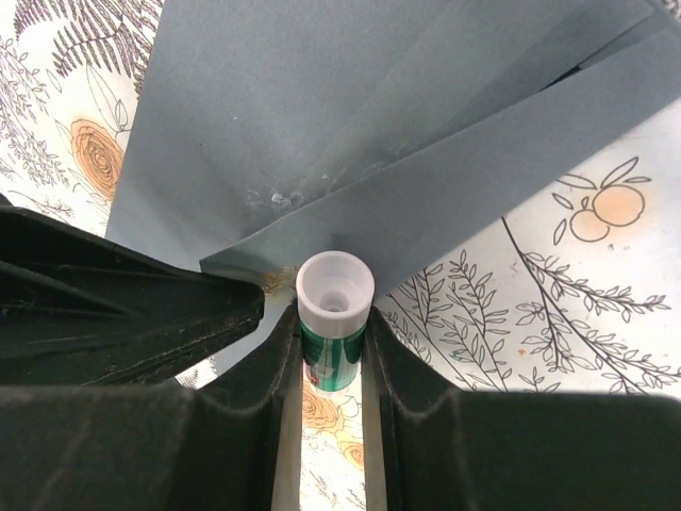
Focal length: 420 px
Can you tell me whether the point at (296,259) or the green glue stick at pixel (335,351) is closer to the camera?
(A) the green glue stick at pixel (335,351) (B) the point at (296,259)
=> (A)
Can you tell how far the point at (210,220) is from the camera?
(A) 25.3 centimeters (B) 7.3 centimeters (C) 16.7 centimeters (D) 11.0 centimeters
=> (C)
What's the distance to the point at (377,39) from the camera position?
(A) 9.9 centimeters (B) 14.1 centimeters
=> (A)
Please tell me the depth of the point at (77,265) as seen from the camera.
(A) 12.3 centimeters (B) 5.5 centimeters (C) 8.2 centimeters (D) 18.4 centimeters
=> (A)
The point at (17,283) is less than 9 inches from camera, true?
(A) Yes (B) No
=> (A)
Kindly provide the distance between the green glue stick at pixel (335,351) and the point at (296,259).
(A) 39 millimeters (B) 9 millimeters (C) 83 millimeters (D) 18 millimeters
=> (A)
